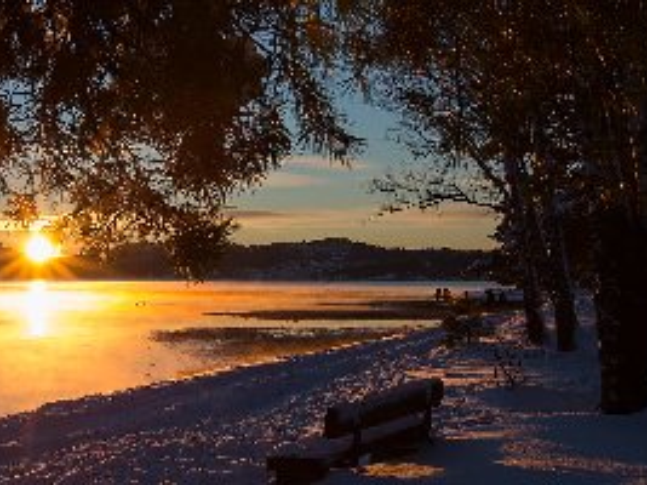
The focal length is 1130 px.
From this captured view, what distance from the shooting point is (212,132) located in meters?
10.6

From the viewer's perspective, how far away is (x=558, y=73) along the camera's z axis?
10836 mm

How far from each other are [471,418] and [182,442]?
14.0 feet

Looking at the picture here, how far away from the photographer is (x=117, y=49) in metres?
9.93

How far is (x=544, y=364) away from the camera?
81.6ft

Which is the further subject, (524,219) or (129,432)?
(524,219)

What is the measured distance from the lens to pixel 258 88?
10573 mm

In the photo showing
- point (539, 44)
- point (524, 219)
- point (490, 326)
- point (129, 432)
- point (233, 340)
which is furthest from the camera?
point (233, 340)

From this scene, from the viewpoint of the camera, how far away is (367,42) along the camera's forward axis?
10.8 m

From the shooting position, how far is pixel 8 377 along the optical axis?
43.3 meters

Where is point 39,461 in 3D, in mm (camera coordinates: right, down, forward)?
(-4248, 3310, 16616)

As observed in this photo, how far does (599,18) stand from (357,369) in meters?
22.3

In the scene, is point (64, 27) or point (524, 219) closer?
point (64, 27)

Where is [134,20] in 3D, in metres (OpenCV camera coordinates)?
(-1.59, -1.87, 9.40)

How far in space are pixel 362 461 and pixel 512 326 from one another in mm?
29292

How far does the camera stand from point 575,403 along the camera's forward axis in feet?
58.0

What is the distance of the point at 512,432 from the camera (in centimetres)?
1384

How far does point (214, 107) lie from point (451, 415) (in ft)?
28.2

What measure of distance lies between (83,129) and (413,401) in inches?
216

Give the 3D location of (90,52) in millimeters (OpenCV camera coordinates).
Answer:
(-1974, -1625, 9465)

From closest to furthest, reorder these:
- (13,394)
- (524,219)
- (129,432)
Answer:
(129,432) → (524,219) → (13,394)

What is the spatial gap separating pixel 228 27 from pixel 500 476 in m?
5.08

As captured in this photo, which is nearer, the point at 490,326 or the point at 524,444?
the point at 524,444
